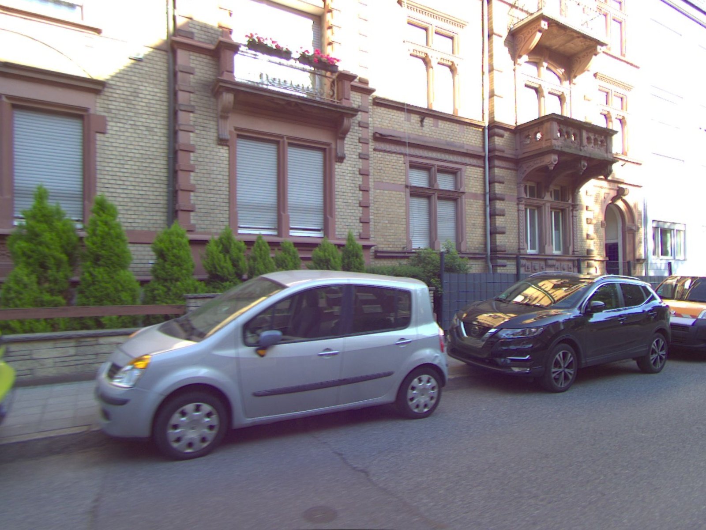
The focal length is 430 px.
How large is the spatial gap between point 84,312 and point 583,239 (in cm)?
1538

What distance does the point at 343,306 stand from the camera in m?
4.51

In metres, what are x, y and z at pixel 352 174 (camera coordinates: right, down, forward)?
(-0.01, -2.14, 10.78)

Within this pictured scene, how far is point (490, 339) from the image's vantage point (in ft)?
20.7

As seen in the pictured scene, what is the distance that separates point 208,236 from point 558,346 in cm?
615

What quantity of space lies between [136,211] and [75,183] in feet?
3.69

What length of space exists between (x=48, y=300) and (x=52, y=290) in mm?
176

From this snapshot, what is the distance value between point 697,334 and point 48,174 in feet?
41.2

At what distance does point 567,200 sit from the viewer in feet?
49.7

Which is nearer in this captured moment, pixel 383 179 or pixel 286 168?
pixel 286 168

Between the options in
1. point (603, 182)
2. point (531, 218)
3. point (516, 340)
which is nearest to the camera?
point (516, 340)

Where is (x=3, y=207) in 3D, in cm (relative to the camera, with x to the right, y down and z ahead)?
(-600, -94, 741)

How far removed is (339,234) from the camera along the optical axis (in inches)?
415

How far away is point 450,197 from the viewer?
1300 centimetres

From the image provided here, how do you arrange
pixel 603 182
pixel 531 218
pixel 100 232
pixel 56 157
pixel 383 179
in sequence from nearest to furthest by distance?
1. pixel 100 232
2. pixel 56 157
3. pixel 383 179
4. pixel 531 218
5. pixel 603 182

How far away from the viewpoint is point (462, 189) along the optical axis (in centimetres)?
1292

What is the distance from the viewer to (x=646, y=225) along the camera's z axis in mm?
18413

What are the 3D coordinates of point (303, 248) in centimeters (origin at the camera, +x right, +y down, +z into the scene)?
(-115, -36, 1002)

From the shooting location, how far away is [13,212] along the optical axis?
7597 mm

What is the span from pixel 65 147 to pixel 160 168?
1.66 metres

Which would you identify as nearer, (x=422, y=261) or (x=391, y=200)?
(x=422, y=261)

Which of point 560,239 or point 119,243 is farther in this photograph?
point 560,239

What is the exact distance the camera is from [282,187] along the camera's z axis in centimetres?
981
